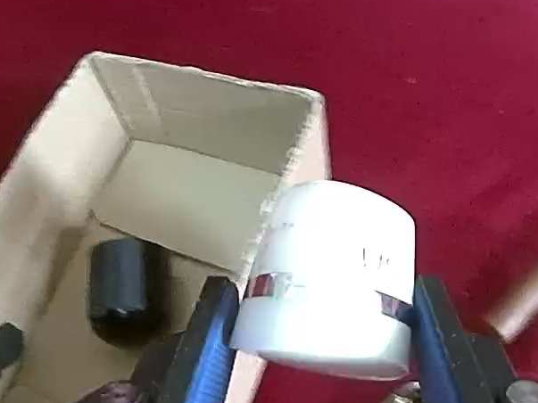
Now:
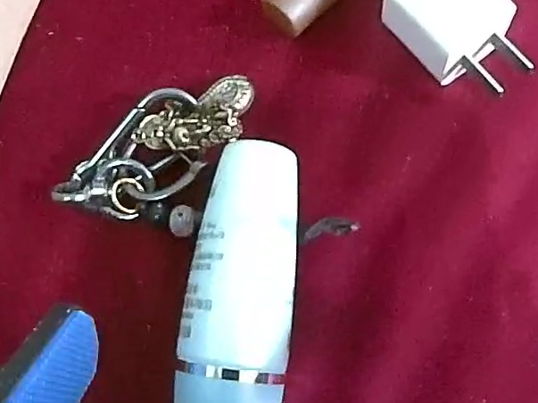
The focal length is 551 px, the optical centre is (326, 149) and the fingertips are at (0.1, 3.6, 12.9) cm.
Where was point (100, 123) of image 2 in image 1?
[357, 392]
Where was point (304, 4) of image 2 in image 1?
[512, 324]
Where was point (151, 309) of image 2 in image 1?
out of view
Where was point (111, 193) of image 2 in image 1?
out of view
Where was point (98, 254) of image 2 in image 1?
out of view
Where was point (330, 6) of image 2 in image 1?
[529, 324]
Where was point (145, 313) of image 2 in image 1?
out of view
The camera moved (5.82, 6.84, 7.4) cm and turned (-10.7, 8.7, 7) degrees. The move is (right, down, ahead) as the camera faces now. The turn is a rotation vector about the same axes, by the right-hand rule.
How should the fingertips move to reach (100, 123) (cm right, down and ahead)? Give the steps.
Same point in image 1: (357, 392)
Lens distortion: too large to triangulate
Estimated depth: about 15.9 cm
Right of the camera: about -6.9 cm
Down from the camera: about -0.8 cm
From the fingertips = (right, down, depth) - fingertips = (-6.9, -0.8, 15.9) - (0.1, 3.6, 12.9) = (-7.0, -4.4, 3.0) cm
Would the fingertips close on that exact spot? no
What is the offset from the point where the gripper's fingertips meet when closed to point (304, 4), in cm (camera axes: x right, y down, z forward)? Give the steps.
Same point in image 1: (512, 324)
Lens distortion: too large to triangulate
Estimated depth: about 16.3 cm
Right of the camera = (x - centre x) * depth / focal length = (304 - 326) * 16.3 / 551 = -0.7 cm
Down from the camera = (y - centre y) * depth / focal length = (4 - 149) * 16.3 / 551 = -4.3 cm
From the fingertips = (right, down, depth) - fingertips = (-0.7, -4.3, 16.3) - (0.1, 3.6, 12.9) = (-0.8, -7.9, 3.4) cm
Would the fingertips close on that exact spot? no
